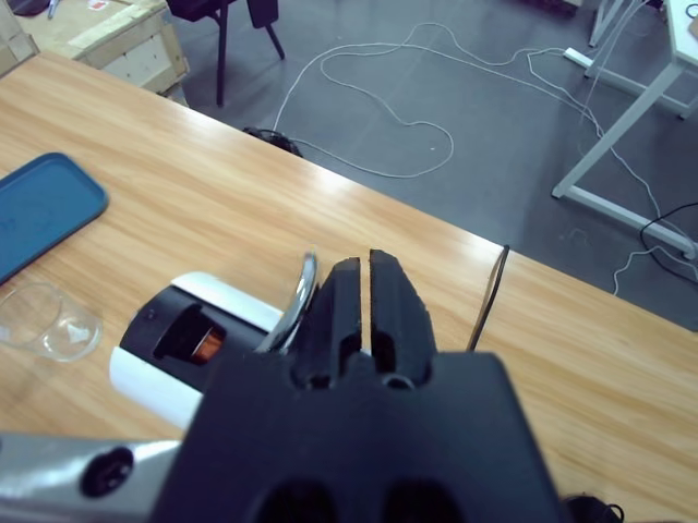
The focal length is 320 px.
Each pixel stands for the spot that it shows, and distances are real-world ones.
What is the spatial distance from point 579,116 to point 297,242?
231.1cm

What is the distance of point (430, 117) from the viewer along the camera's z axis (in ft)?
6.057

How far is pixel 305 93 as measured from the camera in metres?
1.829

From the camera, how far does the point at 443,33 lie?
2.281 meters

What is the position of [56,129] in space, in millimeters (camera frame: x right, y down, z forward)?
(-531, -260, 553)

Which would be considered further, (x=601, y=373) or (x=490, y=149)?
(x=490, y=149)

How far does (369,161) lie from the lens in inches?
64.62

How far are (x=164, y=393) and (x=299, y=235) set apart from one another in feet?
1.107

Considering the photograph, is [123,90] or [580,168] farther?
[580,168]

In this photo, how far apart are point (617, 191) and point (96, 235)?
221.3 cm

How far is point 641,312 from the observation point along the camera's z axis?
0.509m

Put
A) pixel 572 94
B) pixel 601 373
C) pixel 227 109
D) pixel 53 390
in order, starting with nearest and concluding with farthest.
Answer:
pixel 53 390
pixel 601 373
pixel 227 109
pixel 572 94

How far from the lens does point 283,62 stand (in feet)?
6.354

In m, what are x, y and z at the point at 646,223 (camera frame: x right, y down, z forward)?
(1.406, -0.260, 1.559)

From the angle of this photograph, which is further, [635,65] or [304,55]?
[635,65]

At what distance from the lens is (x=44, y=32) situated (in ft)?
3.162

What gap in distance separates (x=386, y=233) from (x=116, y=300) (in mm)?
397

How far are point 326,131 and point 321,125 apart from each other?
0.049 m

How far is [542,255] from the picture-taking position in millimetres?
1485

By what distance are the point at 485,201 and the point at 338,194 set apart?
1262 millimetres

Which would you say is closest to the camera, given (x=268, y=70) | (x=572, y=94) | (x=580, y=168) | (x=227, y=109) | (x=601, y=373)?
(x=601, y=373)

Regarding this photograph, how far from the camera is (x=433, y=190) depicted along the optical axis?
1.599 m

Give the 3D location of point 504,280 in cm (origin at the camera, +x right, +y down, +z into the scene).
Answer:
(23.1, 0.6, 51.2)
